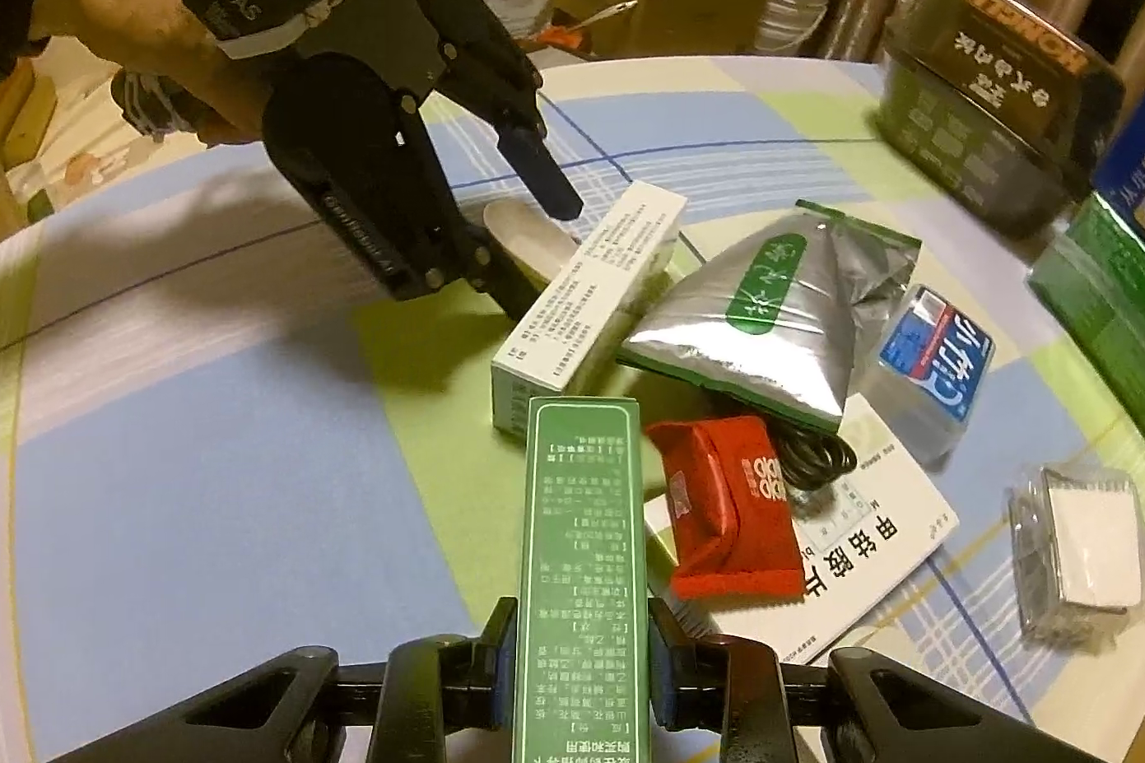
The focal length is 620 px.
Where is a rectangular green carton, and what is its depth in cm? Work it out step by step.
Position in the image: (583, 555)
Edge pixels: (518, 590), (646, 590)
Size in the image = 646 - 518 = 128 px
Physical size ~ 2.4 cm
Distance from the camera = focal length * physical size / size in the image = 620 * 2.4 / 128 = 11.6 cm
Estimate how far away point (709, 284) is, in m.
0.233
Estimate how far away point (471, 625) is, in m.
0.186
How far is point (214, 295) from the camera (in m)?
0.239
